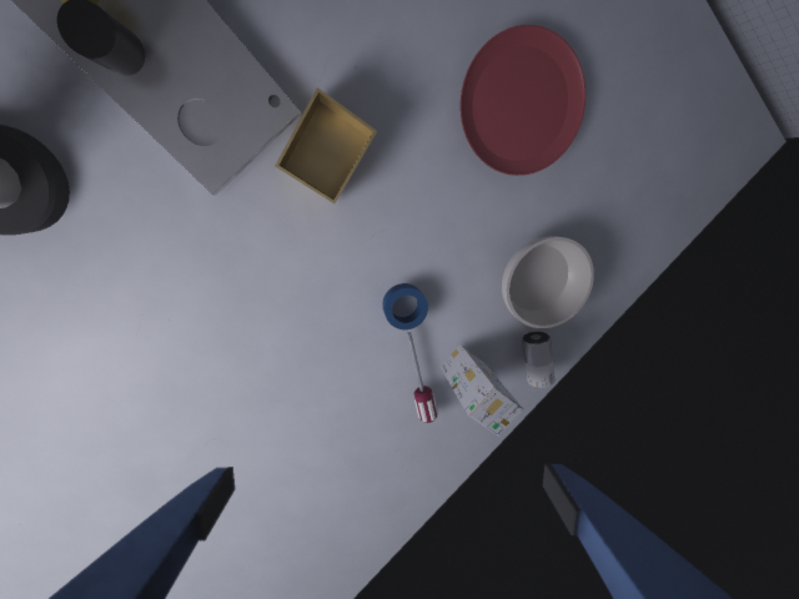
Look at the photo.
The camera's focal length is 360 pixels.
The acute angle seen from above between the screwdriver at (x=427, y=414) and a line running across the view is 77°.
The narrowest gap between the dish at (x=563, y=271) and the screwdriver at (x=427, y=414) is 4 inches.
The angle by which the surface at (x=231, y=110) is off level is 0°.
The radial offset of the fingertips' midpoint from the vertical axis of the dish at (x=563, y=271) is 9 inches.
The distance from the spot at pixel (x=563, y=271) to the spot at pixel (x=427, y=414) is 9 inches.
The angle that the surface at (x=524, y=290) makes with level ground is 0°.
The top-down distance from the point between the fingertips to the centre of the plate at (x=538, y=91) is 10 inches.
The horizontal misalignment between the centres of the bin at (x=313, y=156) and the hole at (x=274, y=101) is 2 inches.
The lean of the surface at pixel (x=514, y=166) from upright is 65°.
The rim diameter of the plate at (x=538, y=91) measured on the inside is 5 inches.
